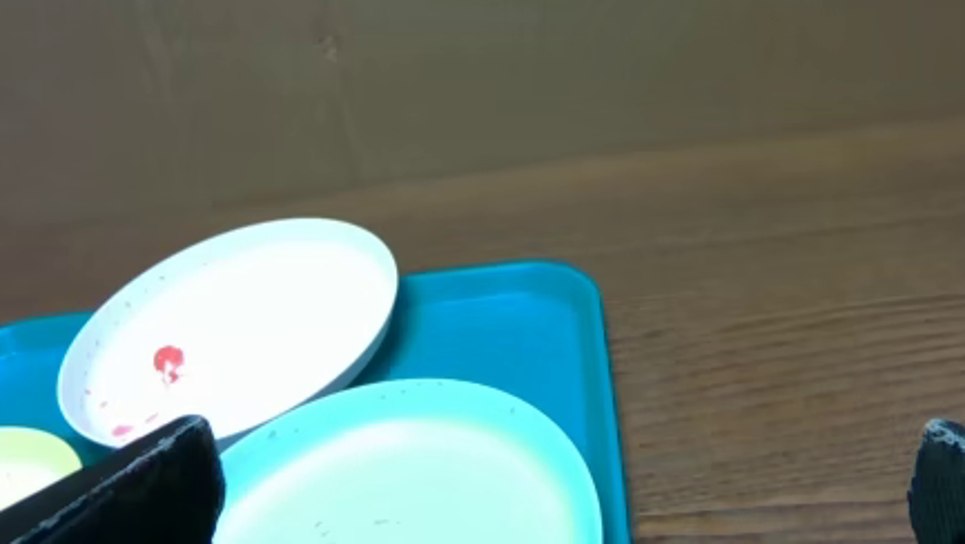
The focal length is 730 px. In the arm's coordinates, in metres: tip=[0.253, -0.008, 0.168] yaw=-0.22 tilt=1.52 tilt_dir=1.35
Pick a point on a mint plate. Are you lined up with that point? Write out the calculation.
Mint plate: at (402, 487)
Spot straight below the gripper: below the picture
Offset right in the picture ≈ -0.093 m
Offset up in the picture ≈ 0.156 m
Picture right, in the arm's axes = (cos(yaw), sin(yaw)) = (cos(-0.22), sin(-0.22)) = (0.976, -0.218)
Picture up, in the arm's axes = (-sin(yaw), cos(yaw)) = (0.218, 0.976)
Move = offset right × picture right + offset up × picture up = -0.093 × (0.976, -0.218) + 0.156 × (0.218, 0.976) = (-0.057, 0.173) m
New position = tip + move = (0.253, -0.008) + (-0.057, 0.173) = (0.196, 0.165) m
Length of the move = √((-0.057)² + 0.173²) = 0.182 m
Lined up (within 0.02 m)? 0.182 ≥ 0.02, so no
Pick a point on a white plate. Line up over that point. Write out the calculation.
White plate: at (228, 326)
Spot straight below the gripper: below the picture
Offset right in the picture ≈ -0.228 m
Offset up in the picture ≈ 0.284 m
Picture right, in the arm's axes = (cos(yaw), sin(yaw)) = (cos(-0.22), sin(-0.22)) = (0.976, -0.218)
Picture up, in the arm's axes = (-sin(yaw), cos(yaw)) = (0.218, 0.976)
Move = offset right × picture right + offset up × picture up = -0.228 × (0.976, -0.218) + 0.284 × (0.218, 0.976) = (-0.161, 0.327) m
New position = tip + move = (0.253, -0.008) + (-0.161, 0.327) = (0.092, 0.319) m
Length of the move = √((-0.161)² + 0.327²) = 0.364 m
Already lined up (within 0.02 m)? 0.364 ≥ 0.02, so no
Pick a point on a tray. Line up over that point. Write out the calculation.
Tray: at (502, 319)
Spot straight below the gripper: below the picture
Offset right in the picture ≈ -0.059 m
Offset up in the picture ≈ 0.278 m
Picture right, in the arm's axes = (cos(yaw), sin(yaw)) = (cos(-0.22), sin(-0.22)) = (0.976, -0.218)
Picture up, in the arm's axes = (-sin(yaw), cos(yaw)) = (0.218, 0.976)
Move = offset right × picture right + offset up × picture up = -0.059 × (0.976, -0.218) + 0.278 × (0.218, 0.976) = (0.003, 0.284) m
New position = tip + move = (0.253, -0.008) + (0.003, 0.284) = (0.256, 0.276) m
Length of the move = √(0.003² + 0.284²) = 0.284 m
Already lined up (within 0.02 m)? 0.284 ≥ 0.02, so no
